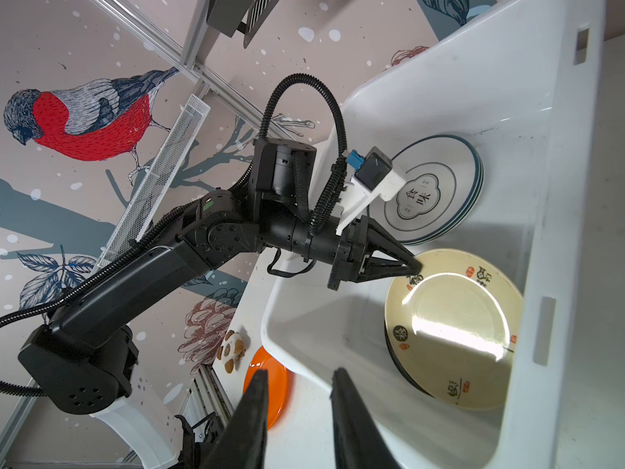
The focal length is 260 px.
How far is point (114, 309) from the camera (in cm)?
29.4
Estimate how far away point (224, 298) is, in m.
0.850
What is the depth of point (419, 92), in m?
0.399
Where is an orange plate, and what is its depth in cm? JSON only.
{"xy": [283, 380], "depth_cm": 50.5}
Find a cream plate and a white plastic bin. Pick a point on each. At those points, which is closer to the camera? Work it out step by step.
Cream plate: at (453, 310), depth ≈ 30.0 cm
White plastic bin: at (502, 86), depth ≈ 34.1 cm
Comparison: 30.0 < 34.1
Answer: cream plate
